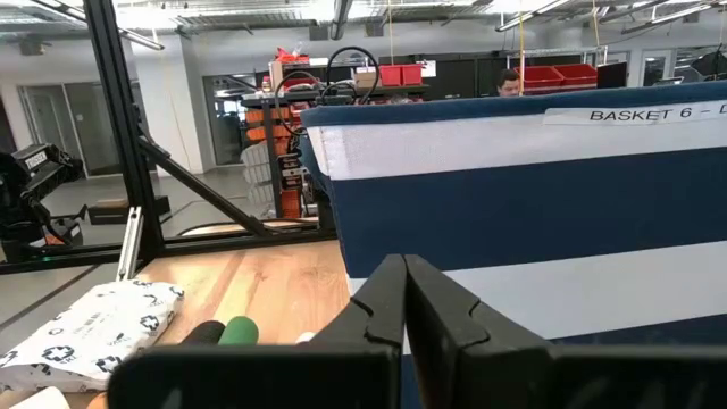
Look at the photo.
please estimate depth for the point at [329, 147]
Its depth is about 7.3 in.

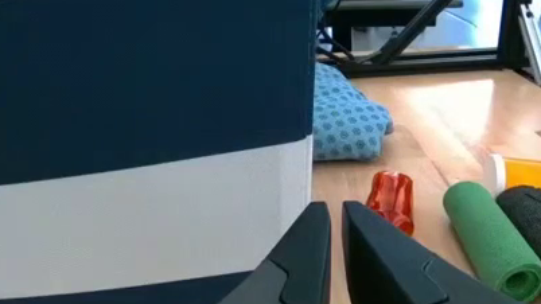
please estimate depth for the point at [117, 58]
Its depth is about 5.3 in.

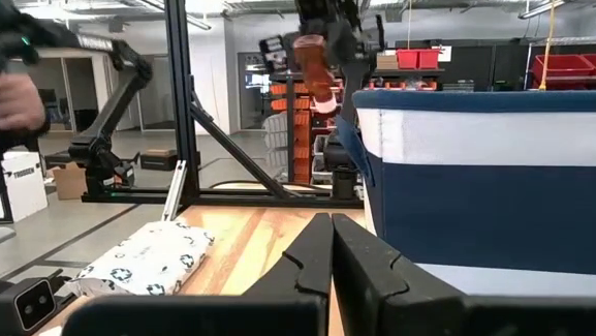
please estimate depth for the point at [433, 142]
Its depth is about 6.8 in.

